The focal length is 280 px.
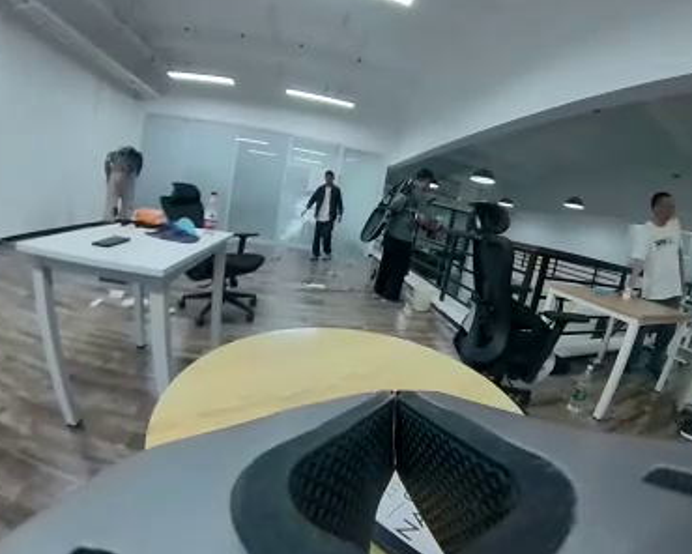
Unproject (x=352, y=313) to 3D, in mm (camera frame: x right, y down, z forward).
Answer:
(62, 370, 2865)

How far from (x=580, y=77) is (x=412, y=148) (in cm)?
346.9

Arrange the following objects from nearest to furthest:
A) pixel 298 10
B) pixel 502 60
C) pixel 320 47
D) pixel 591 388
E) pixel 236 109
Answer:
pixel 591 388, pixel 502 60, pixel 298 10, pixel 320 47, pixel 236 109

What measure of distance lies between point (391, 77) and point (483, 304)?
5.03 meters

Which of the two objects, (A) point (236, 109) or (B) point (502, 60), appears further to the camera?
(A) point (236, 109)

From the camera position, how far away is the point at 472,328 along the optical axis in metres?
1.36

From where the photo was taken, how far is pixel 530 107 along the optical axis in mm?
1882

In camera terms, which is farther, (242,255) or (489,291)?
(242,255)

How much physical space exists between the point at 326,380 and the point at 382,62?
529.4cm

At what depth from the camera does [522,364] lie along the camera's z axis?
3.829ft

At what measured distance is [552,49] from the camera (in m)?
1.55

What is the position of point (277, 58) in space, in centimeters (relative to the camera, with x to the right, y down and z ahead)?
(-141.4, -401.1, 445.4)

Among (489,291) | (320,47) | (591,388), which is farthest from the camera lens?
(320,47)

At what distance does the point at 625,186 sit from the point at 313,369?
690.8cm

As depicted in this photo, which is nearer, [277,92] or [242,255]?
[242,255]

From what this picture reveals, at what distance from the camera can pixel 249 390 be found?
45.6cm

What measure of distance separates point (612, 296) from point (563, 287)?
0.46 metres

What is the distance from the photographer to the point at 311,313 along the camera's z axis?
2705 millimetres

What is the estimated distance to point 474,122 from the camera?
2766 millimetres

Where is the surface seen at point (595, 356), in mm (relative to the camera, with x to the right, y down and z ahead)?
(2631, 927, 2304)

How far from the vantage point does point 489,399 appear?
482mm

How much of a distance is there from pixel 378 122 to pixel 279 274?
3.80 metres

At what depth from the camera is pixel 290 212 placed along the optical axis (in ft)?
18.09
